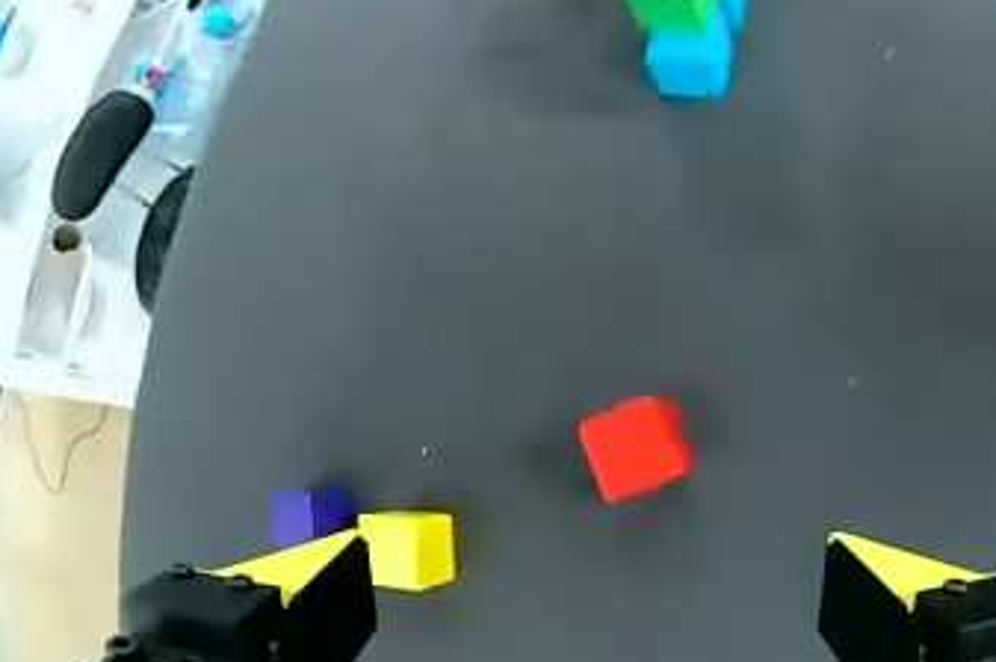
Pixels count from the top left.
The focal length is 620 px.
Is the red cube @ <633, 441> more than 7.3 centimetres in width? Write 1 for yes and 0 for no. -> 0
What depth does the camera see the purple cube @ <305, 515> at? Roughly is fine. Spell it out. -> Twenty-five centimetres
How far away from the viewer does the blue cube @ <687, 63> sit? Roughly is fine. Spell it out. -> Twenty-five centimetres
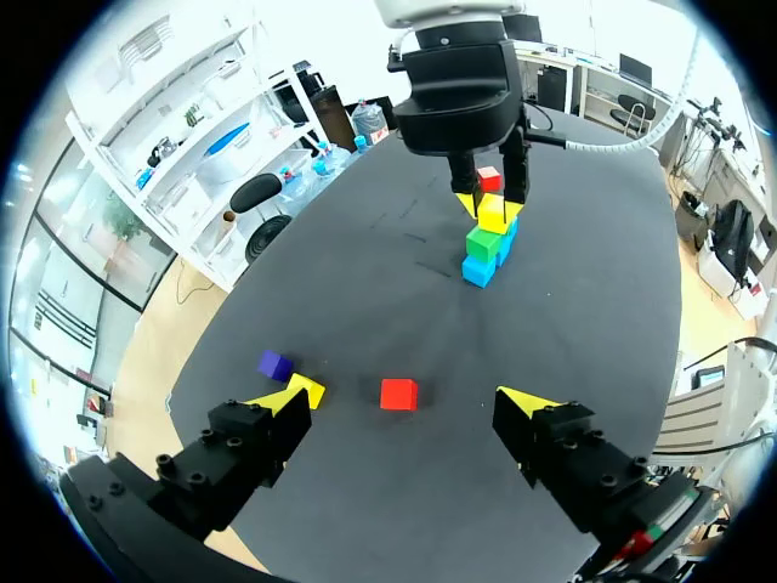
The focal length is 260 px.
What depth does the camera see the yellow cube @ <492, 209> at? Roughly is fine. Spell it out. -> Twenty-four centimetres
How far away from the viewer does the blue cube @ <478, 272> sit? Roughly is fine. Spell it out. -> Twenty-eight centimetres
